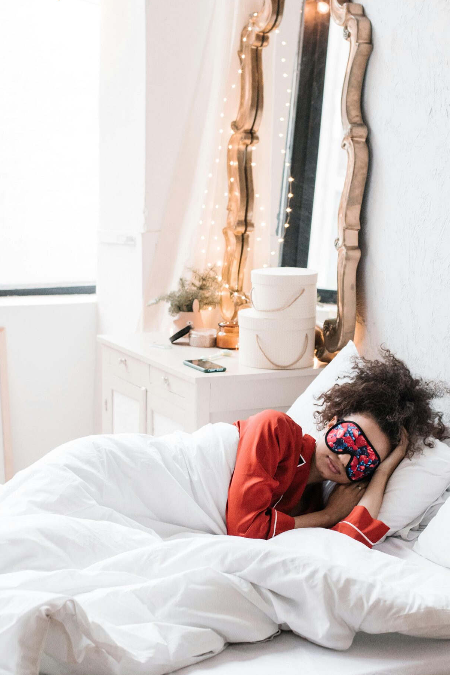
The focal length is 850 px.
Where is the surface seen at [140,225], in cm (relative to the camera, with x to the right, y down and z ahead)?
(-35, -46, 350)

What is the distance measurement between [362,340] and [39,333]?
1.67 metres

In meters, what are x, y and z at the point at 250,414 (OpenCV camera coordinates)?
(0.08, 0.24, 2.68)

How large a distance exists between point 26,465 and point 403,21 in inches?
98.0

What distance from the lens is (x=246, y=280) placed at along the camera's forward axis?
10.5ft

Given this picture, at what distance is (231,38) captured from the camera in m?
3.14

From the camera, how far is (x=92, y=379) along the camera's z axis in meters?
3.91

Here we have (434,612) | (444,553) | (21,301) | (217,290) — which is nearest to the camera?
(434,612)

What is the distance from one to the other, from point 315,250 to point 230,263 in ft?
1.55

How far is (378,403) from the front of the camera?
2031 millimetres

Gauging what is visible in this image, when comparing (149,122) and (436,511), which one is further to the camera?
(149,122)

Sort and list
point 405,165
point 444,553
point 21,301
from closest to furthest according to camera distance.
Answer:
point 444,553, point 405,165, point 21,301

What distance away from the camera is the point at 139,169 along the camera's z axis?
348 cm

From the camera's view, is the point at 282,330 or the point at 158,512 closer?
the point at 158,512

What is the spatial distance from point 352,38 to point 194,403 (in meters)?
1.21

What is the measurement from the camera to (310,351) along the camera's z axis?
8.90 ft

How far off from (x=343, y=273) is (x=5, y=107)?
2007 millimetres

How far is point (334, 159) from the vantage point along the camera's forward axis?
2.69 m

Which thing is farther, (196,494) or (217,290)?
(217,290)

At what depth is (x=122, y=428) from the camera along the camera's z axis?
10.6 feet

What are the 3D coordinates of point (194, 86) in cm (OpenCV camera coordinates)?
(-13, -104, 346)

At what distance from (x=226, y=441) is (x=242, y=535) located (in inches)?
9.4

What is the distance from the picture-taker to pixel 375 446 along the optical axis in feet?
6.62
